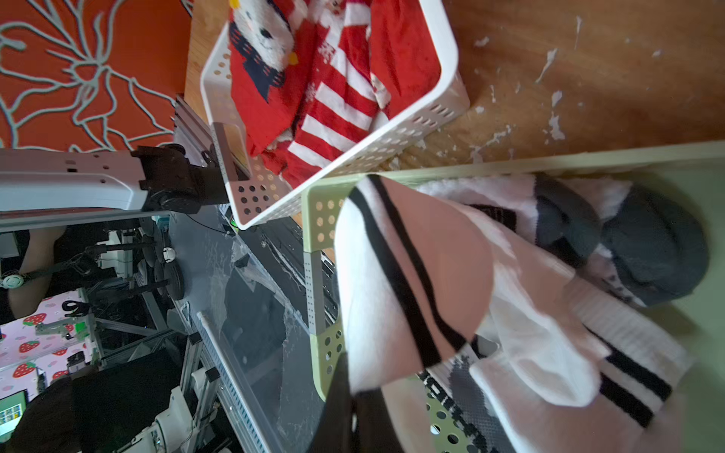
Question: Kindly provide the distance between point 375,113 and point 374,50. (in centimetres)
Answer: Estimated: 6.2 cm.

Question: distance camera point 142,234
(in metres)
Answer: The depth is 0.884 m.

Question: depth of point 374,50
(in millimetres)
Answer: About 207 mm.

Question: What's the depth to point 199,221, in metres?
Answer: That's 0.610 m.

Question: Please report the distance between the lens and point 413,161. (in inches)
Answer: 10.2 in, roughly.

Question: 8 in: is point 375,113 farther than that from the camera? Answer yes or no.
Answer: yes

